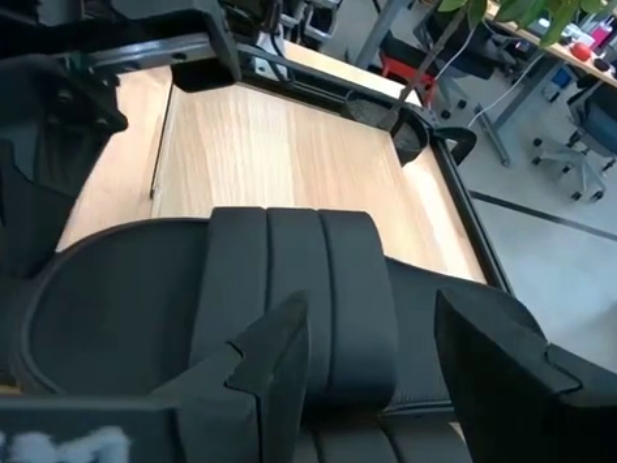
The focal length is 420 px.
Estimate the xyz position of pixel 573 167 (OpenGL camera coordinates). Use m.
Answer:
(1.986, 0.480, -3.046)

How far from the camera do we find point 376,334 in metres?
0.159

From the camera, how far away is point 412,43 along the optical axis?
8.741 ft

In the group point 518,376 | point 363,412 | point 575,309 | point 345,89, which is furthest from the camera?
point 575,309

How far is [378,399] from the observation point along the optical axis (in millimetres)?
158

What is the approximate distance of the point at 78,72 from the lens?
0.164 metres

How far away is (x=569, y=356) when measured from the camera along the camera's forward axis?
0.214ft

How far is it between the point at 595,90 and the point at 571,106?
0.549 feet

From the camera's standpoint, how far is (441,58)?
2502 millimetres

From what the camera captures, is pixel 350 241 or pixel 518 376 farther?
pixel 350 241

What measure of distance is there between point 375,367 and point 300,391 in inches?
2.88

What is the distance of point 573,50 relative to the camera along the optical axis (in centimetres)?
230.9

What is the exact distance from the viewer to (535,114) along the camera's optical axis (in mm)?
3529

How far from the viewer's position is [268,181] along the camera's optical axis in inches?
11.36

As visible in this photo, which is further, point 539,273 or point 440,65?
point 440,65

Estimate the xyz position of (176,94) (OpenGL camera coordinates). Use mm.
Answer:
(-95, 99, -310)

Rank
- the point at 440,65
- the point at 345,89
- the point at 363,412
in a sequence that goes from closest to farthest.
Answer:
the point at 363,412, the point at 345,89, the point at 440,65

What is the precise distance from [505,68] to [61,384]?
3331 millimetres

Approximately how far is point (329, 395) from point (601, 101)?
127.80 inches

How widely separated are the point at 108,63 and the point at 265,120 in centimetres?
16.8

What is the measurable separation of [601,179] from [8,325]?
381.7 centimetres

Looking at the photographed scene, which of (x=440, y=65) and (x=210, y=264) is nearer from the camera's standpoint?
(x=210, y=264)

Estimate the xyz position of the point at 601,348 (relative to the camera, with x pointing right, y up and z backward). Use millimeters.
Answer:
(1392, -557, -1906)
